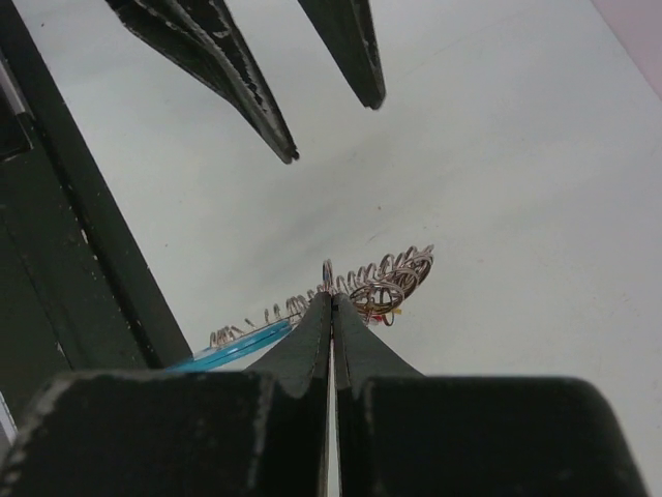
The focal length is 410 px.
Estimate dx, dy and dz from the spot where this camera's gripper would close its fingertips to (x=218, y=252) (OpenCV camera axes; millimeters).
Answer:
(-120, -16, 270)

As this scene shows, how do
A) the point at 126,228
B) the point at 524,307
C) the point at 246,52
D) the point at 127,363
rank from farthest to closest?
the point at 524,307
the point at 126,228
the point at 127,363
the point at 246,52

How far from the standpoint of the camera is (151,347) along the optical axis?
1.282 ft

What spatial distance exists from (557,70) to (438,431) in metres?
0.649

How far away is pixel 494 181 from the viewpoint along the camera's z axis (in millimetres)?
492

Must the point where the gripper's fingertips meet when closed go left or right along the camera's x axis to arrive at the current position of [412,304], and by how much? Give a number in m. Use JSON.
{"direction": "right", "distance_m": 0.084}

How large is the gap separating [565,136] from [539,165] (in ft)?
0.203

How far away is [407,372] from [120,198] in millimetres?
420

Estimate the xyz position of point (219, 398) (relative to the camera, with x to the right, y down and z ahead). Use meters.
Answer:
(-0.010, 0.012, 0.033)

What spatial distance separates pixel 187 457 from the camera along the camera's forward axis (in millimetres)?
31

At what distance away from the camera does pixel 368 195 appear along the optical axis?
0.461 m

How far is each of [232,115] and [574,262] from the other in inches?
17.26

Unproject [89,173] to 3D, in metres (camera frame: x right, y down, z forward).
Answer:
(-0.259, -0.082, 0.421)

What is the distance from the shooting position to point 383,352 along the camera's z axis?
88 mm

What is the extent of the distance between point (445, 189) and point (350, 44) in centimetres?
37.3

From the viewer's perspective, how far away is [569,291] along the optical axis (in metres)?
0.474

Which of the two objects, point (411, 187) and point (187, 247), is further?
point (411, 187)

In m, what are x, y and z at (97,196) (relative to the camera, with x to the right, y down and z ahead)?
(-0.247, -0.057, 0.416)

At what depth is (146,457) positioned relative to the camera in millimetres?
31

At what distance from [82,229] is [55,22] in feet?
0.800

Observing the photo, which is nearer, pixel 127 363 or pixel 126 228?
pixel 127 363

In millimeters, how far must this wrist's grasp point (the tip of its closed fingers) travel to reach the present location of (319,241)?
291

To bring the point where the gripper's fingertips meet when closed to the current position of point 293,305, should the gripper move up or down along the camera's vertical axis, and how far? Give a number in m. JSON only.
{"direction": "down", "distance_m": 0.040}

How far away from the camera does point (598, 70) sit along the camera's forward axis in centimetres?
55.9

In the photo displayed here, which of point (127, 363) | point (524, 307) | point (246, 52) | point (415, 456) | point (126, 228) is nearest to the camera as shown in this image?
point (415, 456)

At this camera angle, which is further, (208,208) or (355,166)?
(355,166)

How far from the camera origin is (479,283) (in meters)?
0.459
